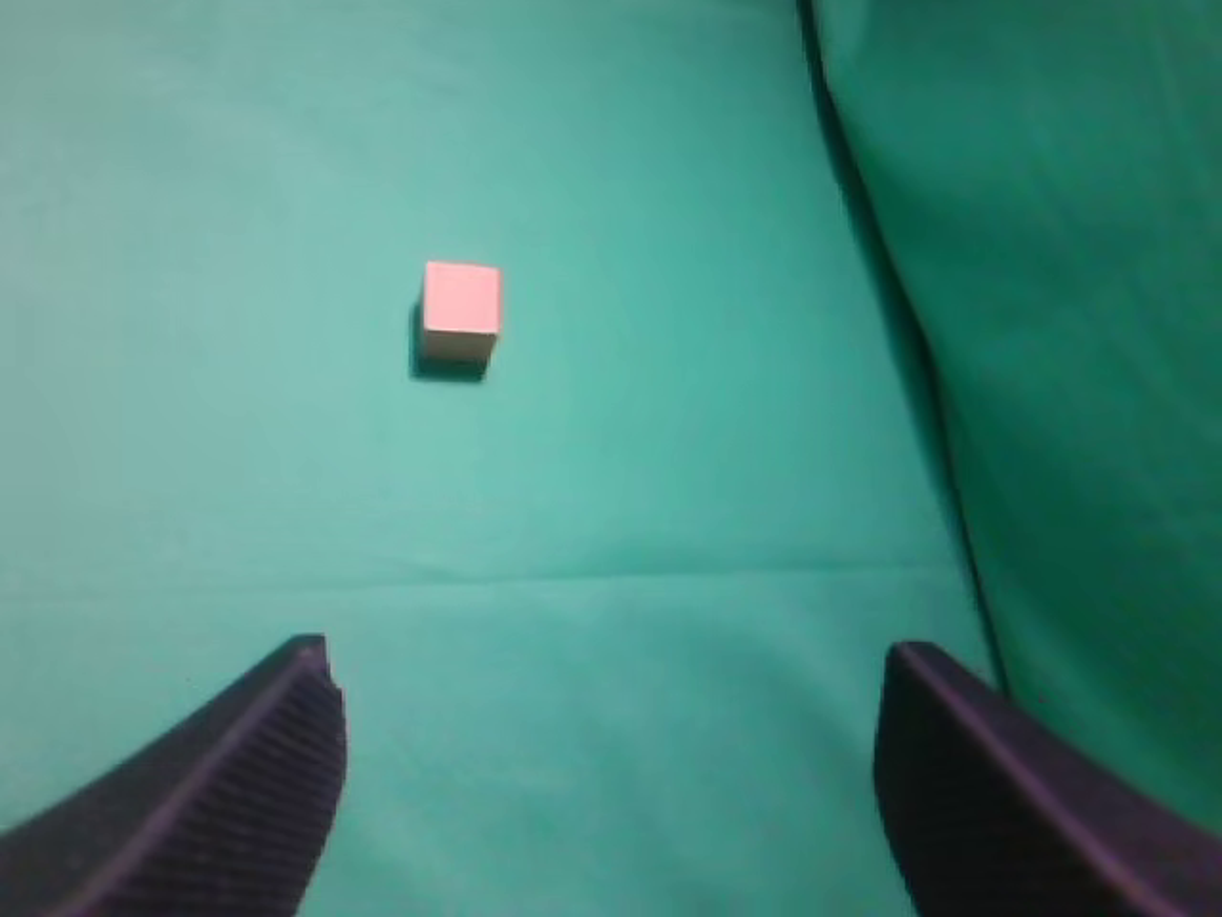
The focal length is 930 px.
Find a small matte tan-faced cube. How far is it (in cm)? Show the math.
Pixel: (461, 319)
Edges: (462, 264), (462, 362)
Size in pixels = 362 - 264 = 98 px
True size: about 4.0 cm
Depth = focal length * true size / size in pixels = 930 * 4.0 / 98 = 38.0 cm
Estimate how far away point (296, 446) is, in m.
0.370
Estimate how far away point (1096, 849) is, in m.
0.074
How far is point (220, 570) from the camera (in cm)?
34.7
